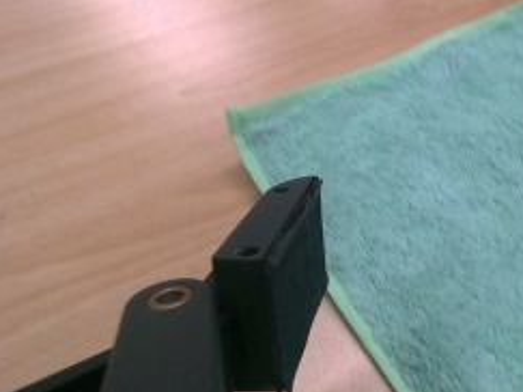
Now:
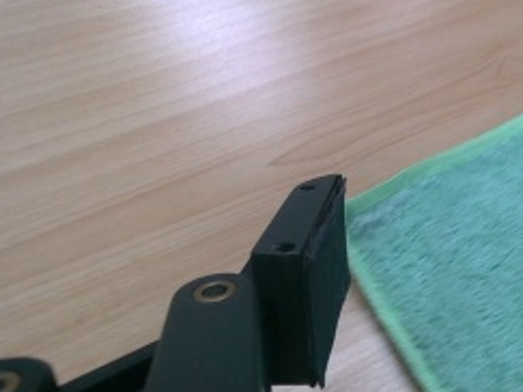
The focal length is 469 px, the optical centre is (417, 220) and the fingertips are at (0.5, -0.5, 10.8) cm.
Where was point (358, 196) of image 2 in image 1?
[250, 106]
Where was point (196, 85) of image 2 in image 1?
[112, 28]
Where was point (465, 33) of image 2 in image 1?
out of view
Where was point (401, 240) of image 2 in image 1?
[293, 146]
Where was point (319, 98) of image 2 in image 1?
[232, 38]
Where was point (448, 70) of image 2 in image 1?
[351, 14]
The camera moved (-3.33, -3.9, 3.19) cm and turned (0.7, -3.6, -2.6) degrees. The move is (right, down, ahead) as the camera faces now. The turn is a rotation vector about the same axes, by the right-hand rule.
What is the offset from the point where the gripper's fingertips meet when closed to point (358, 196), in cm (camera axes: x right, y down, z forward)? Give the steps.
In image 1: (250, 106)
Lens distortion: small
Corrected for the turn = (250, 106) rotated by (-0.7, 3.6, 2.6) degrees = (288, 108)
Parallax in y = 108 - 196 = -88 px
Pixels from centre = 108 - 220 = -112 px
Depth = (focal length * move down - pixels from centre * move ahead) / parallax = (469 * (-3.9) - (-112) * 3.19) / (-88) = (-1829.1 - (-357.28)) / (-88) = -1471.82 / (-88) = 16.7 cm
Right of the camera = (x - centre x) * depth / focal length = (358 - 417) * 16.7 / 469 = -2.1 cm
Down from the camera = (y - centre y) * depth / focal length = (196 - 220) * 16.7 / 469 = -0.9 cm
From the fingertips = (right, down, depth) - fingertips = (-2.1, -0.9, 16.7) - (0.5, -0.5, 10.8) = (-2.6, -0.4, 5.9) cm
If I closed now, would that point be between the fingertips? no
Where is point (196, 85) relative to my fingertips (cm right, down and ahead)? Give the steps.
In image 1: (112, 28)
Lens distortion: small
Corrected for the turn = (112, 28) rotated by (-0.7, 3.6, 2.6) degrees = (162, 29)
Parallax in y = 29 - 85 = -56 px
Pixels from centre = 29 - 220 = -191 px
Depth = (focal length * move down - pixels from centre * move ahead) / parallax = (469 * (-3.9) - (-191) * 3.19) / (-56) = (-1829.1 - (-609.29)) / (-56) = -1219.81 / (-56) = 21.8 cm
Right of the camera = (x - centre x) * depth / focal length = (196 - 417) * 21.8 / 469 = -10.3 cm
Down from the camera = (y - centre y) * depth / focal length = (85 - 220) * 21.8 / 469 = -6.3 cm
From the fingertips = (right, down, depth) - fingertips = (-10.3, -6.3, 21.8) - (0.5, -0.5, 10.8) = (-10.8, -5.8, 11.0) cm
If I closed now, would that point be between the fingertips? no
